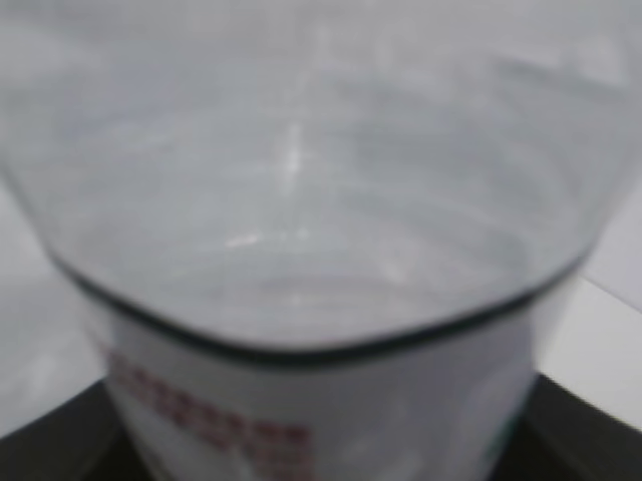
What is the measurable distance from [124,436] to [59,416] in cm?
1.3

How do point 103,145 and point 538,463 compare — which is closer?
point 538,463

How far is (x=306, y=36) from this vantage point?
1.104 feet

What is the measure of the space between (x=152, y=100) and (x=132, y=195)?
0.094 m

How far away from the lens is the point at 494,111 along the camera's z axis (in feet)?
1.086

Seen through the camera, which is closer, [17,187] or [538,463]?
[538,463]

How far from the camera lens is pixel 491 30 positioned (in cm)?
31.3

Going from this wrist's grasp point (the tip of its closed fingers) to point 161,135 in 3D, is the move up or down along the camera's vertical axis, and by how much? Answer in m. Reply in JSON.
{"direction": "up", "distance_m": 0.081}

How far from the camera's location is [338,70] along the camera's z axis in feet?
1.110

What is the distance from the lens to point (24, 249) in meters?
0.231

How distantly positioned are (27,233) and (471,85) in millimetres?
276

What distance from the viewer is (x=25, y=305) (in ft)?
0.677

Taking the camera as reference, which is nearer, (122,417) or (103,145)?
(122,417)

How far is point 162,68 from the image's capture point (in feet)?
1.116

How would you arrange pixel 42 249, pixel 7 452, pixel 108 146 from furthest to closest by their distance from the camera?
pixel 108 146 → pixel 42 249 → pixel 7 452

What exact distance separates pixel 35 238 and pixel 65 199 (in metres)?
0.033

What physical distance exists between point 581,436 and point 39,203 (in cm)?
26.8

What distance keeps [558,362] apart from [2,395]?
331mm

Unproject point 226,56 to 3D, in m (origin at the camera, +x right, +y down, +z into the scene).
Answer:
(-0.068, -0.116, 0.344)

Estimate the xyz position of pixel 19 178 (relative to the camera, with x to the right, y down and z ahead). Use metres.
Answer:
(-0.167, -0.024, 0.273)

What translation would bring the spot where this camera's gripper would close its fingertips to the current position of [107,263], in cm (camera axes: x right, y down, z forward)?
(-10.2, -0.6, 11.5)

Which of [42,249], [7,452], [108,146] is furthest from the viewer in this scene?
[108,146]

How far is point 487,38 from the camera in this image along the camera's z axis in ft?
1.036

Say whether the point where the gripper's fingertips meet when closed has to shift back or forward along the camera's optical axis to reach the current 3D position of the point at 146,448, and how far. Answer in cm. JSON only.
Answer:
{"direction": "back", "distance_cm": 4.6}

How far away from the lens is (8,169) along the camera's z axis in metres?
0.276

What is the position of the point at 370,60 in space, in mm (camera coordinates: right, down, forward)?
(32, -110, 335)

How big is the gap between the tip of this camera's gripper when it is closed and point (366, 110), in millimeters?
240
